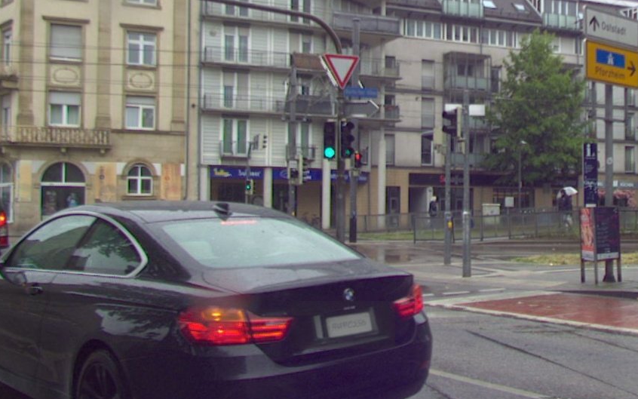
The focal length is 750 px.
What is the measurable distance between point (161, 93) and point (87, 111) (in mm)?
4070

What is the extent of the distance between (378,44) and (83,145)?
19.2 meters

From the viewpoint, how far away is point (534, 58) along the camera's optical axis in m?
51.2

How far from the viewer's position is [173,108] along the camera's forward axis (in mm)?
46017

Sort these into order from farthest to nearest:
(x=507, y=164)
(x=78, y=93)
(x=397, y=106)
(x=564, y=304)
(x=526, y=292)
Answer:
(x=397, y=106) > (x=507, y=164) > (x=78, y=93) > (x=526, y=292) > (x=564, y=304)

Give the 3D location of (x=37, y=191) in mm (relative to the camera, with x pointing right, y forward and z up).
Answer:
(-15088, 44357, 419)

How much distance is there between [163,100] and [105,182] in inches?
219

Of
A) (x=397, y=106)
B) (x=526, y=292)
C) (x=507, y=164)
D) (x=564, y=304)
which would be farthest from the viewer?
(x=397, y=106)

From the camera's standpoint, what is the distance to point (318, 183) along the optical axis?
49189mm

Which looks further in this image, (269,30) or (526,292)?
(269,30)

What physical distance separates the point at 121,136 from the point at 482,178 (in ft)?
83.8

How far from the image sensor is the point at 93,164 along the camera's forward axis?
4497 centimetres

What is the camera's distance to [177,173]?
1812 inches

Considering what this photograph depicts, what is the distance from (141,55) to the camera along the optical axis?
150ft

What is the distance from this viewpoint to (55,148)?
44032mm

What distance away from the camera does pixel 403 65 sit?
5422 cm

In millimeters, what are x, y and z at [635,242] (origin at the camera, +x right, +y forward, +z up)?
(12935, 29280, -1727)

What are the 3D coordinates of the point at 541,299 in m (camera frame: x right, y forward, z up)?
(3.39, 11.14, -1.50)

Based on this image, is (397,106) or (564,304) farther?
(397,106)

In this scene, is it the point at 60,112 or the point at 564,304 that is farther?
the point at 60,112

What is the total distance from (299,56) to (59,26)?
44.5ft

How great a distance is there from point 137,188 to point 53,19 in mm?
10082

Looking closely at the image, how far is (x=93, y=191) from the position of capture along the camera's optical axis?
44.9 m
